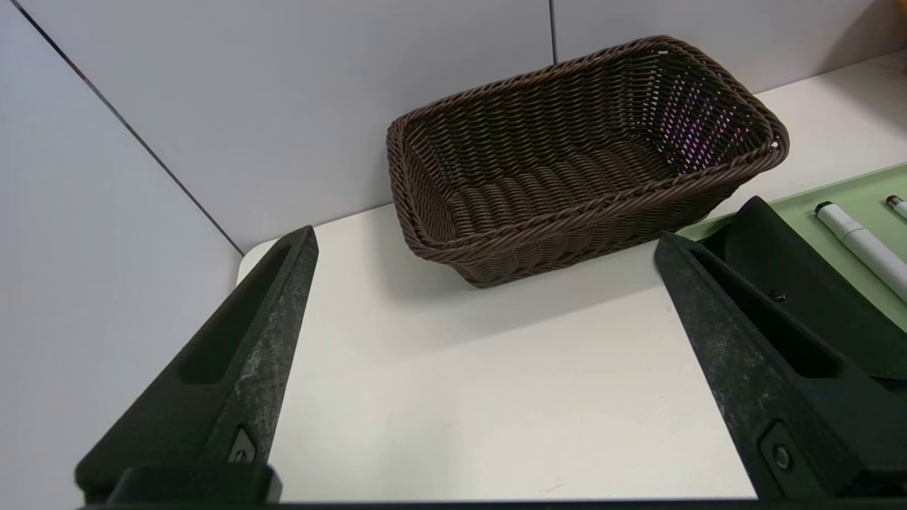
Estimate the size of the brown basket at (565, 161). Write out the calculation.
Actual size ≈ 29.6 cm
Opposite edges: (397, 215), (761, 103)
Size in the image = √((761 - 397)² + (215 - 103)²) = 381 px
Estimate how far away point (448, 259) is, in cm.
33.8
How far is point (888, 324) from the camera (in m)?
0.283
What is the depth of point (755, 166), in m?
0.320
